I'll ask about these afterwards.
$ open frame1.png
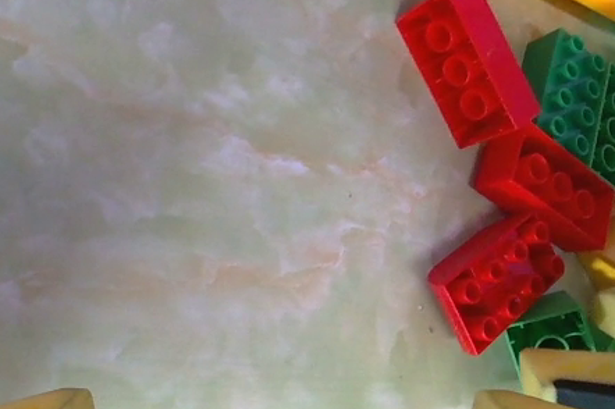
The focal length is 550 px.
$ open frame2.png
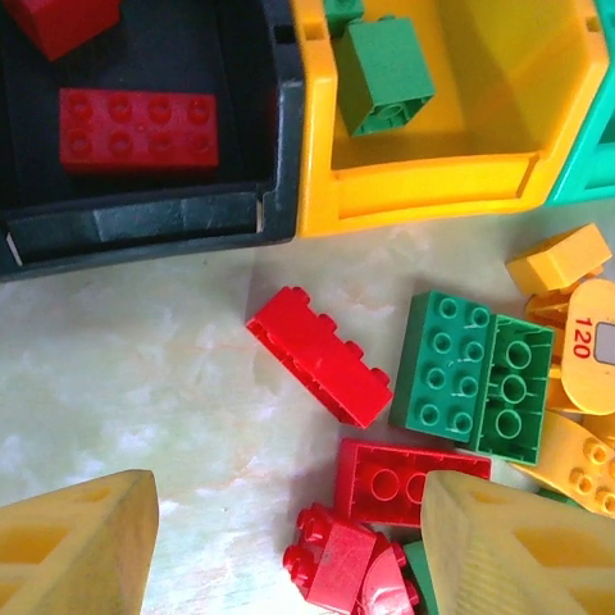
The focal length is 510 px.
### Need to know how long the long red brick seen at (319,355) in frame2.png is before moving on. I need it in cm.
I make the long red brick seen at (319,355) in frame2.png about 6.4 cm.

